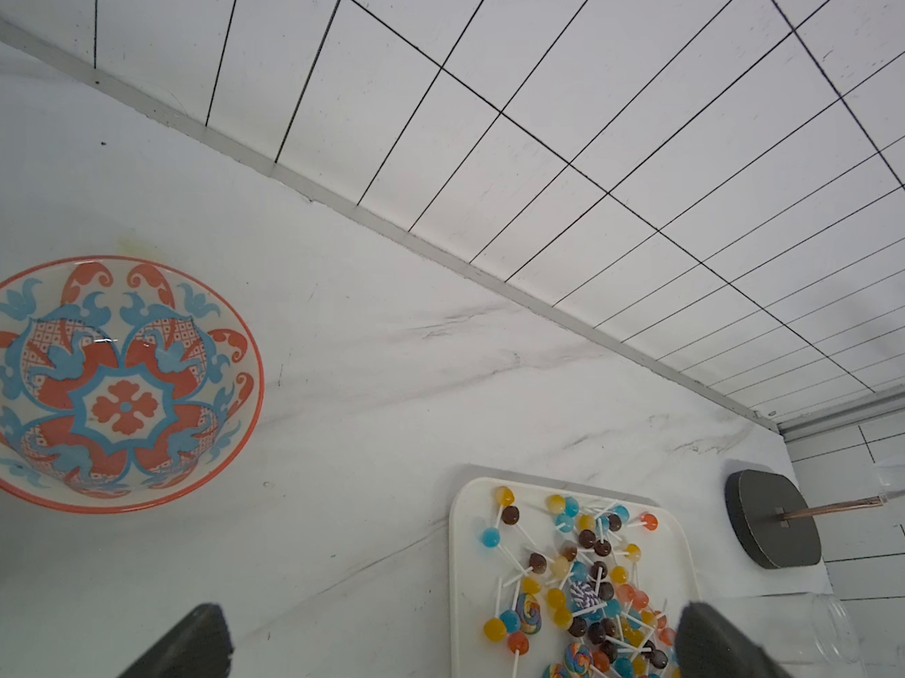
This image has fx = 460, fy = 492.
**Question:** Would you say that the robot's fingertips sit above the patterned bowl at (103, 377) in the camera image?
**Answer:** No.

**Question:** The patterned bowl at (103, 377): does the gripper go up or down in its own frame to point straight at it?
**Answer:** You'd move down.

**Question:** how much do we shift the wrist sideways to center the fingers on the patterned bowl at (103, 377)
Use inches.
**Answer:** Maybe 7.0 inches left.

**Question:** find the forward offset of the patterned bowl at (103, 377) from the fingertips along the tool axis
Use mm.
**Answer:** 149 millimeters along the approach axis.

